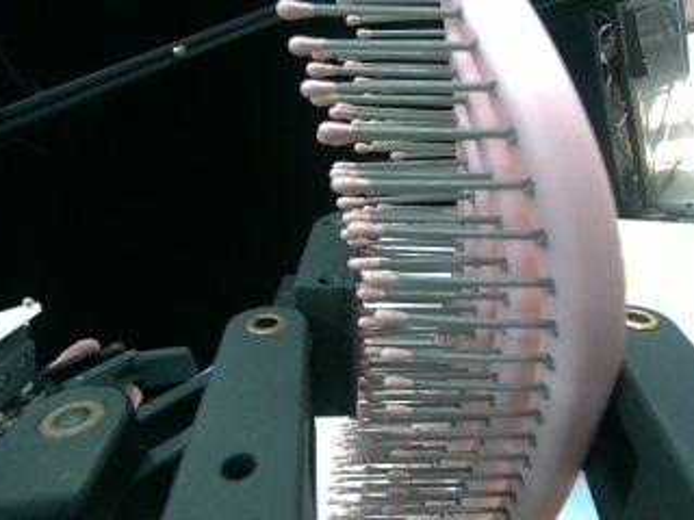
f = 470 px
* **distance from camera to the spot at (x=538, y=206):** 5.9 cm.
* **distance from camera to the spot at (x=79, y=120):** 101.6 cm.
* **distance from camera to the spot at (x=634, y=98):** 133.1 cm.
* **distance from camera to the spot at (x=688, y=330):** 30.0 cm.
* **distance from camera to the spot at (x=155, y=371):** 35.5 cm.
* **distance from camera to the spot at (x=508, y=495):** 7.8 cm.
